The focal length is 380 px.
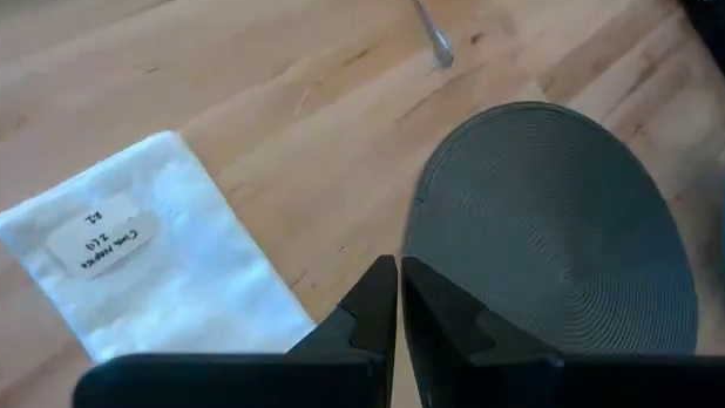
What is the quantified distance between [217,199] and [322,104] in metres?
0.118

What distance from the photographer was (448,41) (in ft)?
1.260

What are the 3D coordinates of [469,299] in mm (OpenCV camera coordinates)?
(22, 19, 76)

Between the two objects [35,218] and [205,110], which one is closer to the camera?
[35,218]

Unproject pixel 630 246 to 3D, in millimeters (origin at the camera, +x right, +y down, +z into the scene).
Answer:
(302, 48, 424)

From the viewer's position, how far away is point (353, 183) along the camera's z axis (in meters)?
0.322

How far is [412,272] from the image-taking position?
9.2 centimetres

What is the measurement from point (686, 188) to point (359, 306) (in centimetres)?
58.4

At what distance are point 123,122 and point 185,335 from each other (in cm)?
15.8

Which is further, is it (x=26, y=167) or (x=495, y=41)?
(x=495, y=41)

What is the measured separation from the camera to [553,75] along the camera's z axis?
43.0 centimetres

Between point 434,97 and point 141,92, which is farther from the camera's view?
point 434,97

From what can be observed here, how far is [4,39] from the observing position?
0.253m

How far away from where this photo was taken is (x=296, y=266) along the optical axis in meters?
0.294

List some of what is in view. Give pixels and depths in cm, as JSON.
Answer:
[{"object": "small handwritten label", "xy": [102, 240], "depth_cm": 25.1}]

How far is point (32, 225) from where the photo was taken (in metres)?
0.241

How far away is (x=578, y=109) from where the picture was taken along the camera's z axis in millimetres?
436

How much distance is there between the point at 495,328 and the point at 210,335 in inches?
9.76
